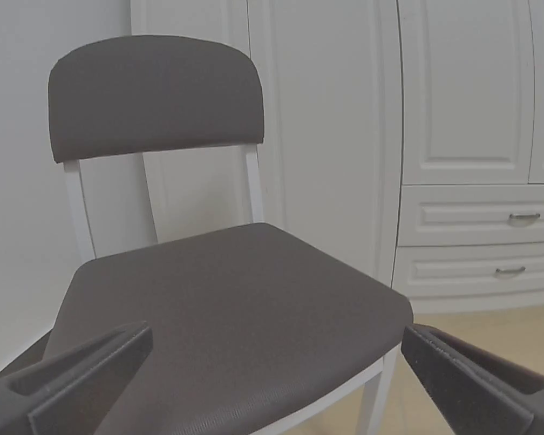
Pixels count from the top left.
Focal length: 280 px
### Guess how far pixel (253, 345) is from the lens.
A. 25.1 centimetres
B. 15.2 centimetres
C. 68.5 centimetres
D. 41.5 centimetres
A

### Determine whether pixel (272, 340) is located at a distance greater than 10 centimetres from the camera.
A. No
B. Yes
B

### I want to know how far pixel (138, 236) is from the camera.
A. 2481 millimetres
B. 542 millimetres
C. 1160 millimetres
C

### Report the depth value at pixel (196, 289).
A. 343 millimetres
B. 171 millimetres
A

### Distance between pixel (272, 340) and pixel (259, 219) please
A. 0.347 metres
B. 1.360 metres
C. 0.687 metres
A

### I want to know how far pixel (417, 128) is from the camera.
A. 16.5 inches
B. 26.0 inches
B

